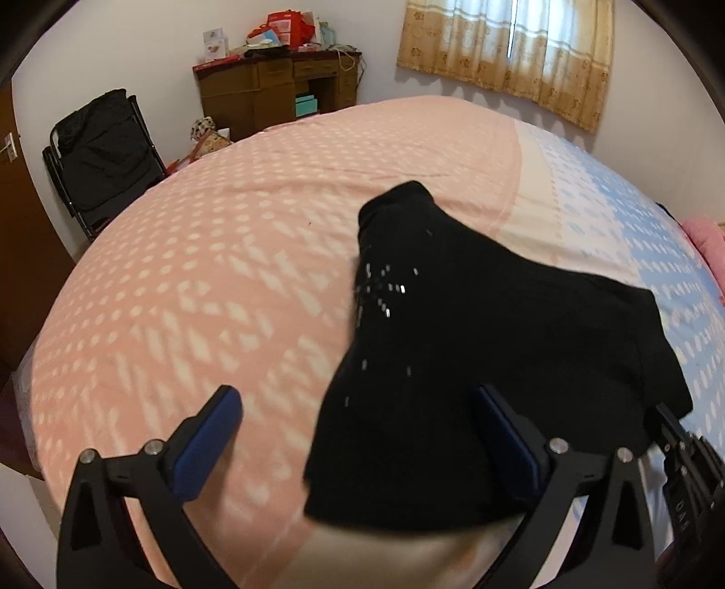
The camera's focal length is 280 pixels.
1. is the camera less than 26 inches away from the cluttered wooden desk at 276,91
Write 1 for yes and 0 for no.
0
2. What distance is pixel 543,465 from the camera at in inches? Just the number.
2.0
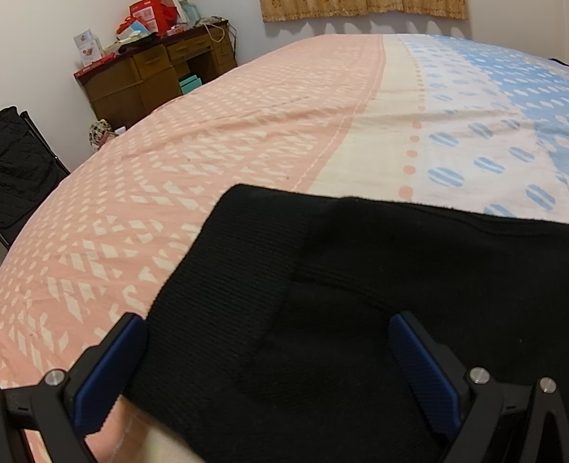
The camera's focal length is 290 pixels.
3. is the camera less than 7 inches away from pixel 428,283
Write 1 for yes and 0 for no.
1
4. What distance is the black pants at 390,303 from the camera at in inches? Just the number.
4.2
